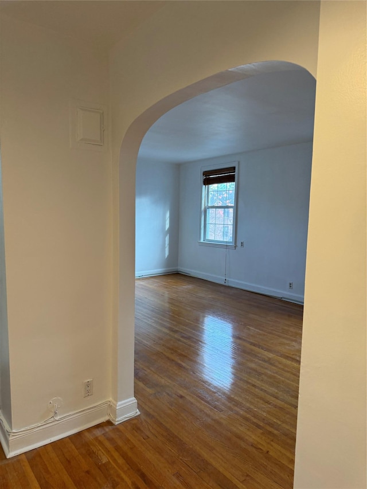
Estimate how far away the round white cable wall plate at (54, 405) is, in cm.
214.8
